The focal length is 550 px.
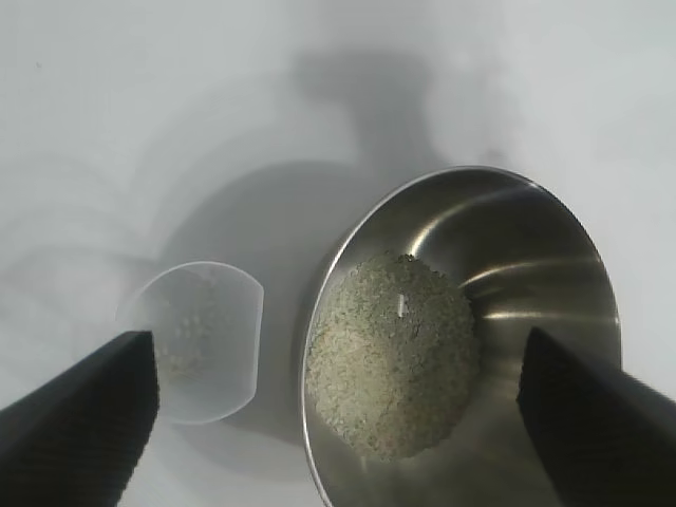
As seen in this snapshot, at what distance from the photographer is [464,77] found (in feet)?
1.391

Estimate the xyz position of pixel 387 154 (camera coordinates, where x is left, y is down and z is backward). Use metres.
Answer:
(-0.030, -0.061, -0.390)

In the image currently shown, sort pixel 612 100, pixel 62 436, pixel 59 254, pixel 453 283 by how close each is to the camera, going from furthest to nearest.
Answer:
1. pixel 612 100
2. pixel 453 283
3. pixel 59 254
4. pixel 62 436

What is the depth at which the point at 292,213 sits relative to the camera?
356 millimetres

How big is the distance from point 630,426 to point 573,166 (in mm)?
422

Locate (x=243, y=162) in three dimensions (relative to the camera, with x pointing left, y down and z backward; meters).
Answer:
(0.064, -0.049, -0.344)

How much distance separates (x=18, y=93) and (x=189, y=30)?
0.102 meters

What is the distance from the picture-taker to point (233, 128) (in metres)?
0.342

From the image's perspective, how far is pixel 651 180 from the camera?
50.5 cm

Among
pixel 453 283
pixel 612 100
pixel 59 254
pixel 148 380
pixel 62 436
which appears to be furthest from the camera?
pixel 612 100

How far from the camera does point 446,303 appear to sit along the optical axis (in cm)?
37.6

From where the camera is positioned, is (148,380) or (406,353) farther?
(406,353)

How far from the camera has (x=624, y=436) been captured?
0.273 ft

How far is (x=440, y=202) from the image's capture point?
1.091 feet

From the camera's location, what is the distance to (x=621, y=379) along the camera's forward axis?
9.6 cm

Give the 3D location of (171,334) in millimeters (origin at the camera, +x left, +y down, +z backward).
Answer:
(100, 55, -315)

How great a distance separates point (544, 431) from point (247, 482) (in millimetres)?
268

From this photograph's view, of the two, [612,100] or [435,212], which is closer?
[435,212]

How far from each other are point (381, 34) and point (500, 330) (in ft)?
0.737

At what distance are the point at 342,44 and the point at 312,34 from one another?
2.3 centimetres

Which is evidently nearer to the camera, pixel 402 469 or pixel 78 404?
pixel 78 404

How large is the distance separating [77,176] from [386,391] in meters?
0.226

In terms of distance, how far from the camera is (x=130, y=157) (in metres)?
0.315
